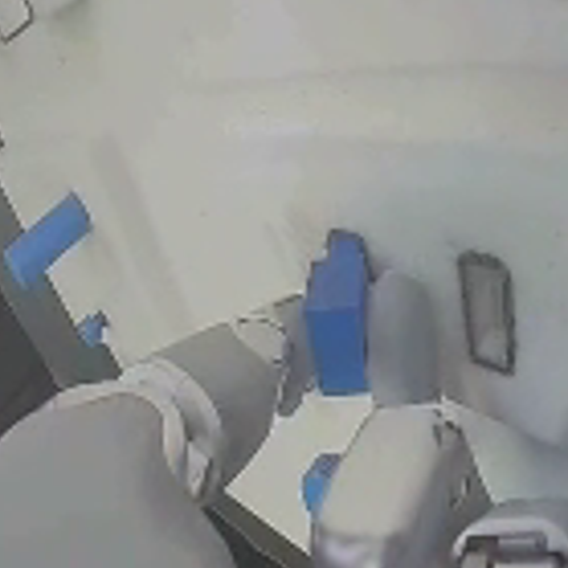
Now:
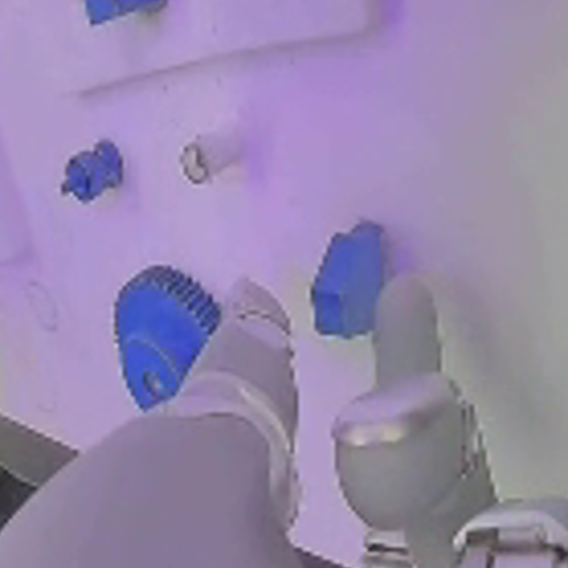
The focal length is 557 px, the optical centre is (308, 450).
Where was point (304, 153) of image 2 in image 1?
[513, 476]
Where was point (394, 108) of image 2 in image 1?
out of view
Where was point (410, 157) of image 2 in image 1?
out of view
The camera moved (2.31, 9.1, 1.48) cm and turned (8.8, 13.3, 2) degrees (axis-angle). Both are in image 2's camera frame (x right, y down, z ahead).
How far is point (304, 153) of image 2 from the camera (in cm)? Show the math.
In image 1: (513, 476)
Lens distortion: too large to triangulate
Estimated depth ≈ 14.0 cm
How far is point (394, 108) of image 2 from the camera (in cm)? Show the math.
In image 1: out of view, so can't triangulate
Estimated depth ≈ 12.0 cm
